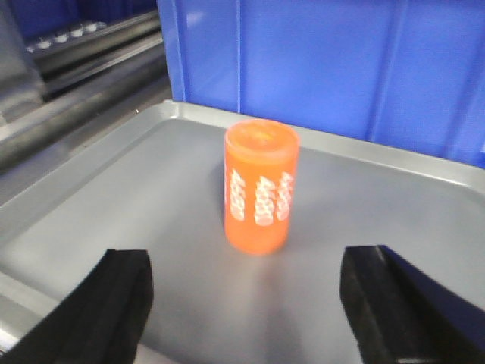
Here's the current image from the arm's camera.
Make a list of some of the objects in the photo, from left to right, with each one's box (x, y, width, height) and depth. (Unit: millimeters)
- blue plastic bin: [158, 0, 327, 167]; 314 mm
- orange pill bottle: [224, 119, 75, 135]; 216 mm

